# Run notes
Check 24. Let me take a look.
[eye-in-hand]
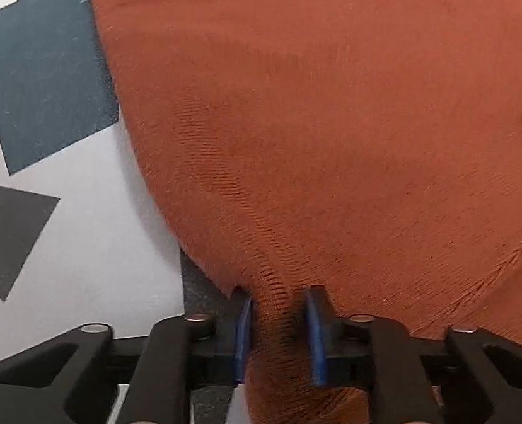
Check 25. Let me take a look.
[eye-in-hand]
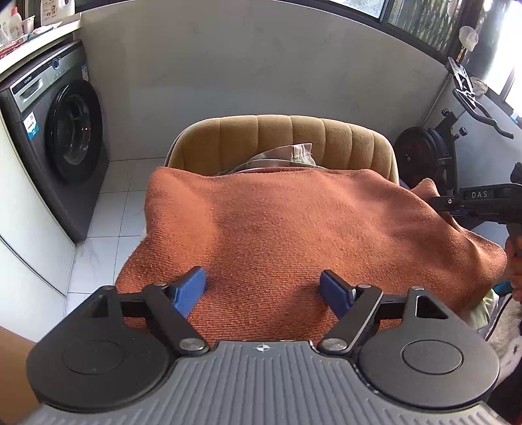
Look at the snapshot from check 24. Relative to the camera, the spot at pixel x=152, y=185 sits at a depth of 199 mm.
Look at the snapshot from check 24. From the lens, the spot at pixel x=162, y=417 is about 67 mm away.
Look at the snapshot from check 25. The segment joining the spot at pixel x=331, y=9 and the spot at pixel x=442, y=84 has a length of 994 mm.
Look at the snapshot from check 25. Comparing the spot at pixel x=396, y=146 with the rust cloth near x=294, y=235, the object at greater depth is the spot at pixel x=396, y=146.
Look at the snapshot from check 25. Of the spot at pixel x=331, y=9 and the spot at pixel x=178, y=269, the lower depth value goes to the spot at pixel x=178, y=269.
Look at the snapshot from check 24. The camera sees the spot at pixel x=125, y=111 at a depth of 215 mm.
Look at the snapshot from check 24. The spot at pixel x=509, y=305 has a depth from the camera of 170 mm.
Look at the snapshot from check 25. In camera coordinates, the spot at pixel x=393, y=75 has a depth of 1188 mm.
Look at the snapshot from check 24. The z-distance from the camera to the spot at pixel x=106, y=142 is 219 mm.
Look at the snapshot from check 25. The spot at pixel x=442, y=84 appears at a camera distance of 1213 mm.
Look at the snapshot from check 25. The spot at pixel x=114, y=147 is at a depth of 1278 mm.
